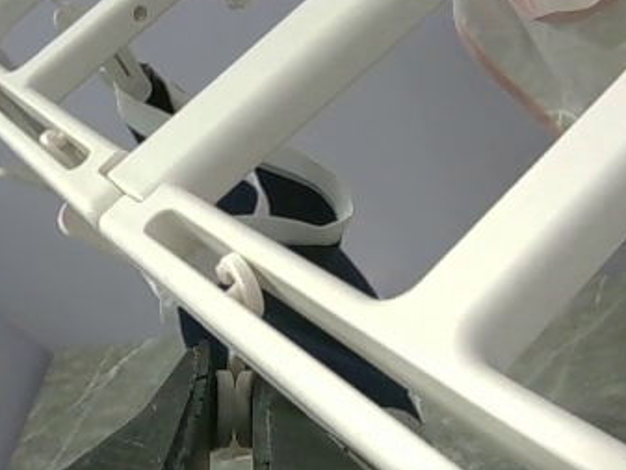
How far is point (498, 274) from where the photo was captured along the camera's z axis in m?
0.115

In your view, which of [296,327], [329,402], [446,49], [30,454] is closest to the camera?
[329,402]

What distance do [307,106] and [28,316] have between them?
856 millimetres

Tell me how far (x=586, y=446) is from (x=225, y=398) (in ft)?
0.213

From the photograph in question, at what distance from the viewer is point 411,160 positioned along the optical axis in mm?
601

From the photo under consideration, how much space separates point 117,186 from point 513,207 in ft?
0.276

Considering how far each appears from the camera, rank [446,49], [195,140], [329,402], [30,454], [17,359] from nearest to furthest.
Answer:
[329,402], [195,140], [446,49], [30,454], [17,359]

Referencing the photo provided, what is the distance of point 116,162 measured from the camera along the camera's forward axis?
168 millimetres

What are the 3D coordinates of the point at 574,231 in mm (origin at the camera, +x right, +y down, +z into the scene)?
(42, 0, 120)

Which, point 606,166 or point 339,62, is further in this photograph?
point 339,62

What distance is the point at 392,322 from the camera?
113mm

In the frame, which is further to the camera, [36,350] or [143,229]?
[36,350]

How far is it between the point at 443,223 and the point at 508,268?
54.5 cm

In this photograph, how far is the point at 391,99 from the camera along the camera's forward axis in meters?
0.561

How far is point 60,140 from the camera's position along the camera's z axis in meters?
0.185

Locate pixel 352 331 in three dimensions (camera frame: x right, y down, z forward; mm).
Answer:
(6, 15, 116)

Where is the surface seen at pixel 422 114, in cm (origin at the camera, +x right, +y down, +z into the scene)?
(8.2, -9.1, 56.6)

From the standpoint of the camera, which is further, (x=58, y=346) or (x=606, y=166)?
(x=58, y=346)

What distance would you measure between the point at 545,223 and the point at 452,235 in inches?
21.67

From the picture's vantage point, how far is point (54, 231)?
30.07 inches

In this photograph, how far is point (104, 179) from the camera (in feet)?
0.536

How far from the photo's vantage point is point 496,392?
10.2cm

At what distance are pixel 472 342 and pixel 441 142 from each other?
48.6 centimetres
